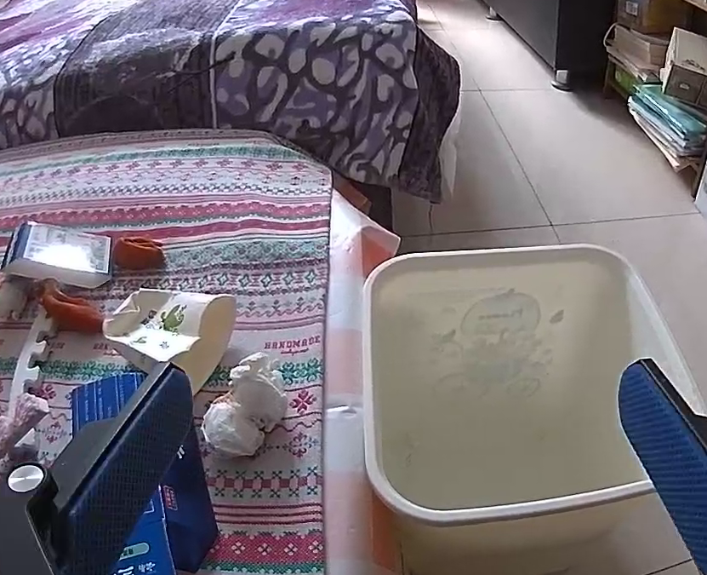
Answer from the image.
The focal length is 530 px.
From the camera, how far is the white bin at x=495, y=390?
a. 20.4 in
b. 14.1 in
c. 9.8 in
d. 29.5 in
a.
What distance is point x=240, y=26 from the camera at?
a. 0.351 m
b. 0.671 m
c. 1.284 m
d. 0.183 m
b.
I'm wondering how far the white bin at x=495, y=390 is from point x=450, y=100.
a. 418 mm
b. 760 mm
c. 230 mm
a.
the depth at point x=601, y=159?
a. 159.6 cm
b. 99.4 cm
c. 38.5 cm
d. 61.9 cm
b.
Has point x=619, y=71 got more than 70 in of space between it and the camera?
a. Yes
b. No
b.
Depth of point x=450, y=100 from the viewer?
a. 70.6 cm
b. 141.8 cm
a.
